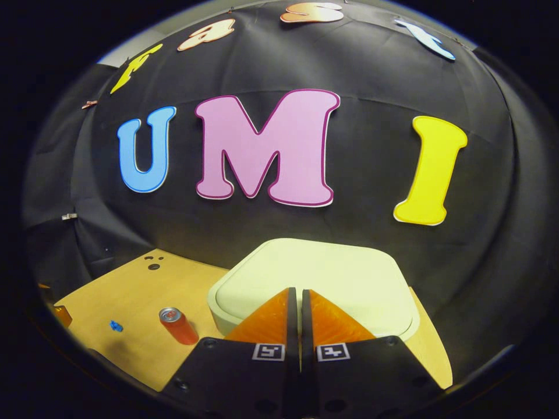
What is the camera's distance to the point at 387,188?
35.4 centimetres

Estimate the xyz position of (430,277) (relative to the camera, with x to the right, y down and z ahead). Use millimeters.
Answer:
(457, 237, 398)

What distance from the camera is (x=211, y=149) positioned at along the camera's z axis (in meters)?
0.417

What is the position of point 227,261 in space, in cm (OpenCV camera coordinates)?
(-17.4, 19.2, 58.9)

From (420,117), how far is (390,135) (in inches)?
3.79

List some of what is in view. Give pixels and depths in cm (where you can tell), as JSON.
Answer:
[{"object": "table", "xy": [116, 297]}, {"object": "can", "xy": [178, 325], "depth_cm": 26.0}]

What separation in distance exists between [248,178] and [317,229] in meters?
0.208

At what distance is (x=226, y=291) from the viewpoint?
16.8 cm

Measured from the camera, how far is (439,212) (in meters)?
0.331

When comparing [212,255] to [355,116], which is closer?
[355,116]

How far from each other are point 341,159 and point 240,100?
0.276 meters

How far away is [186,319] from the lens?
0.302m

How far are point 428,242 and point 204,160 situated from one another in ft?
2.045

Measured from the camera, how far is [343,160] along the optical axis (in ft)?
1.176

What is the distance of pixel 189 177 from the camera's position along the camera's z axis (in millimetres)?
466

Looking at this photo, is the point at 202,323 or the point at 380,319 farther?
the point at 202,323

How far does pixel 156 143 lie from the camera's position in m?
0.438

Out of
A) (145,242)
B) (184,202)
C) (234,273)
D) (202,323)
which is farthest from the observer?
(145,242)
